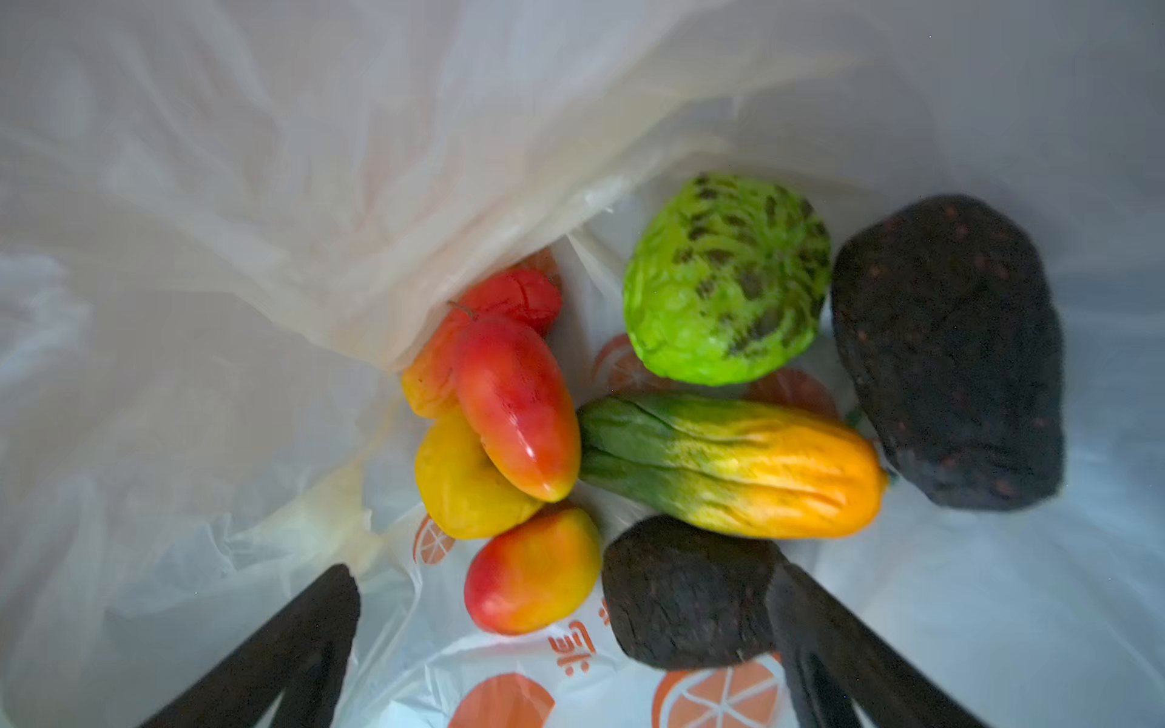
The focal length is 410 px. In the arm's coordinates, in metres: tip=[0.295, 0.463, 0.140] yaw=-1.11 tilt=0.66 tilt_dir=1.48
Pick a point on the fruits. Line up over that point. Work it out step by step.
Fruits: at (630, 441)
Going straight down, the gripper lands at: (674, 467)
Error right in the picture ~ -0.021 m
Error up in the picture ~ 0.005 m
Picture right, in the arm's axes = (cos(yaw), sin(yaw)) = (cos(-1.11), sin(-1.11)) = (0.445, -0.896)
Picture up, in the arm's axes = (-sin(yaw), cos(yaw)) = (0.896, 0.445)
Move = error right * picture right + error up * picture up = -0.021 * (0.445, -0.896) + 0.005 * (0.896, 0.445) = (-0.005, 0.021) m
Target = tip + move = (0.295, 0.463) + (-0.005, 0.021) = (0.290, 0.484) m
Length of the move = sqrt((-0.005)**2 + 0.021**2) = 0.022 m
Already lined up (within 0.02 m)? 0.022 >= 0.02, so no
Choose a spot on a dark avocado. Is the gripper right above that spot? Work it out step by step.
Dark avocado: at (687, 592)
Going straight down, the gripper lands at: (674, 467)
Error right in the picture ~ 0.008 m
Error up in the picture ~ -0.042 m
Picture right, in the arm's axes = (cos(yaw), sin(yaw)) = (cos(-1.11), sin(-1.11)) = (0.445, -0.896)
Picture up, in the arm's axes = (-sin(yaw), cos(yaw)) = (0.896, 0.445)
Move = error right * picture right + error up * picture up = 0.008 * (0.445, -0.896) + (-0.042) * (0.896, 0.445) = (-0.034, -0.026) m
Target = tip + move = (0.295, 0.463) + (-0.034, -0.026) = (0.261, 0.437) m
Length of the move = sqrt((-0.034)**2 + (-0.026)**2) = 0.043 m
Lined up (within 0.02 m)? 0.043 >= 0.02, so no
